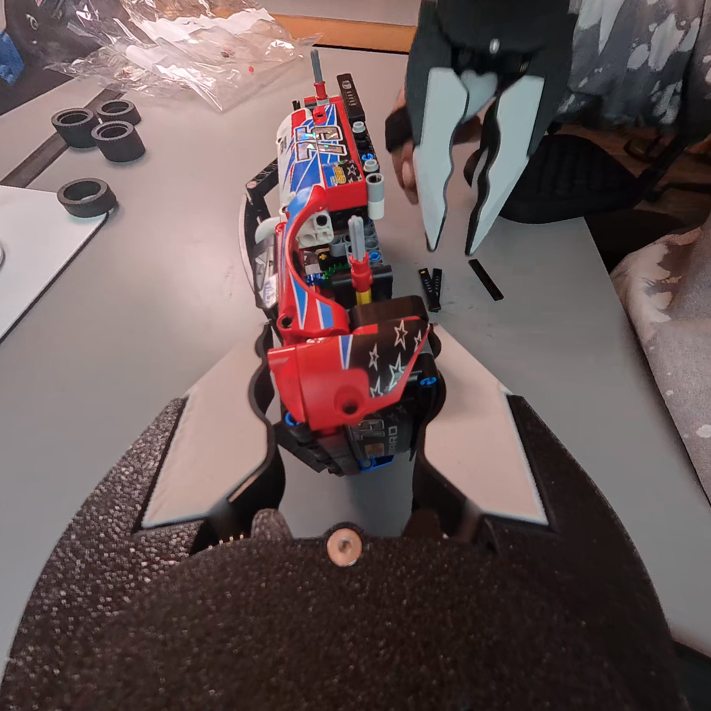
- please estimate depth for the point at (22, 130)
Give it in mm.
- Approximately 356 millimeters.
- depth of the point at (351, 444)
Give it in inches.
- Approximately 4 inches.
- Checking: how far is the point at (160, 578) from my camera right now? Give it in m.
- I'd say 0.05 meters.
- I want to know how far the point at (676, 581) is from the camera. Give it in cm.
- Its depth is about 16 centimeters.
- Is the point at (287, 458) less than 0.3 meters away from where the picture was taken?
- yes
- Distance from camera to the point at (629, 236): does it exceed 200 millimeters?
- yes
